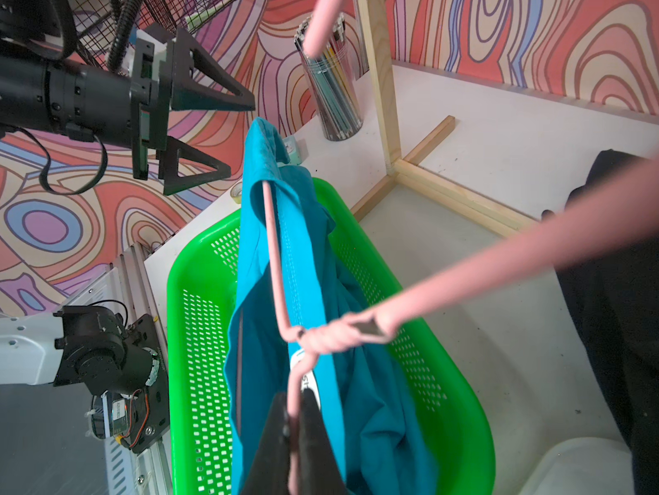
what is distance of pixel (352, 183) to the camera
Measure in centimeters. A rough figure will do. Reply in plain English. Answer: The camera sees pixel (352, 183) at a depth of 51 centimeters.
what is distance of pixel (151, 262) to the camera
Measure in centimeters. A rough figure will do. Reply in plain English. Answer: The camera sees pixel (151, 262) at a depth of 55 centimeters.
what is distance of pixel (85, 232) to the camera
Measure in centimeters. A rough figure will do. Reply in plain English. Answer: The camera sees pixel (85, 232) at a depth of 52 centimeters.
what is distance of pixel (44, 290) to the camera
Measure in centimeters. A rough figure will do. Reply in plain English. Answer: The camera sees pixel (44, 290) at a depth of 52 centimeters.
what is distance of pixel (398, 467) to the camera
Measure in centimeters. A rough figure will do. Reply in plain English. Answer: The camera sees pixel (398, 467) at a depth of 22 centimeters.
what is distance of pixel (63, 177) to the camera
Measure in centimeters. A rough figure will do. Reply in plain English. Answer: The camera sees pixel (63, 177) at a depth of 45 centimeters.
